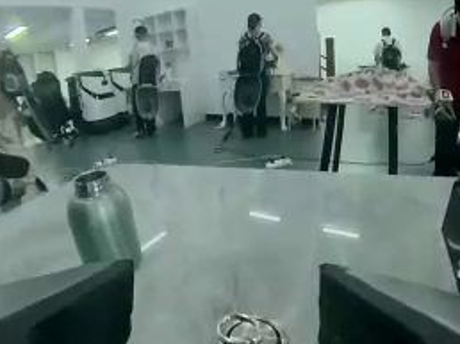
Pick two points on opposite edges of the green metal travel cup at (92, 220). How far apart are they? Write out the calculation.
Actual size ≈ 7.3 cm
Edge pixels: (70, 226), (133, 211)
Apparent size = √((133 - 70)² + (226 - 211)²) = 65 px
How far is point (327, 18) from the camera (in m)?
5.725
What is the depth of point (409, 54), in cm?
509.3
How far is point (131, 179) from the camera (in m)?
0.595
